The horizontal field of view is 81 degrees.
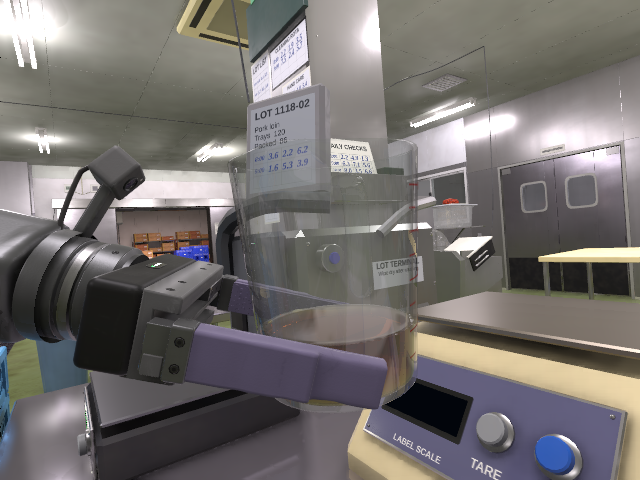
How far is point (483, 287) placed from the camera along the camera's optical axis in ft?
11.397

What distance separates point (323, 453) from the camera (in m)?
0.488

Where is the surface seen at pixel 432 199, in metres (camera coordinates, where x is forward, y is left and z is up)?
(0.899, -0.270, 0.097)

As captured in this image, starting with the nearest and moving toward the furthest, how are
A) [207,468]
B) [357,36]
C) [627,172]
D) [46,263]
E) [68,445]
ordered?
[46,263] < [207,468] < [68,445] < [357,36] < [627,172]

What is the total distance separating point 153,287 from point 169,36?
4007 mm

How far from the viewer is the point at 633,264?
15.790ft

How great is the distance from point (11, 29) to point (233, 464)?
4021 millimetres

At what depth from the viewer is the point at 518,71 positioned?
4.856 meters

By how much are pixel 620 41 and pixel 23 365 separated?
7386 millimetres

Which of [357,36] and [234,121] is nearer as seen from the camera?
[357,36]

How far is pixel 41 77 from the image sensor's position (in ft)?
13.331

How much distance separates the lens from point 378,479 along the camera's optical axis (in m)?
0.409

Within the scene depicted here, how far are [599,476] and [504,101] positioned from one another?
678.1 centimetres

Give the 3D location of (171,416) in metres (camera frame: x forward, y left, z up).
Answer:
(0.494, 0.196, -0.233)

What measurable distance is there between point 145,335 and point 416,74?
16.981 ft

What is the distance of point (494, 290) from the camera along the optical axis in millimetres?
3607

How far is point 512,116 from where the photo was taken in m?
5.965

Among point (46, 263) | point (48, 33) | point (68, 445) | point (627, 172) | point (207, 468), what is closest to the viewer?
point (46, 263)

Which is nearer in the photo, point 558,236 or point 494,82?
point 494,82

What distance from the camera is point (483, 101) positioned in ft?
19.417

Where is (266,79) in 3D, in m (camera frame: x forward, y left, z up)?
(1.559, 0.222, 0.667)

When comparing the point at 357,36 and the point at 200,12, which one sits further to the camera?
the point at 200,12

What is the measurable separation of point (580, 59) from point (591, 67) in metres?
0.429
